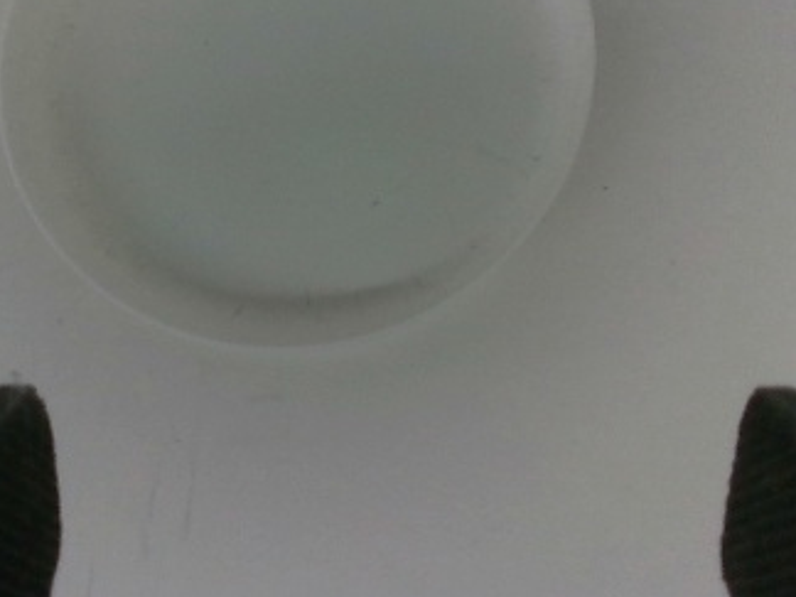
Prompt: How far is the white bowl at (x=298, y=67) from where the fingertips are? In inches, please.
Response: 10.3 inches.

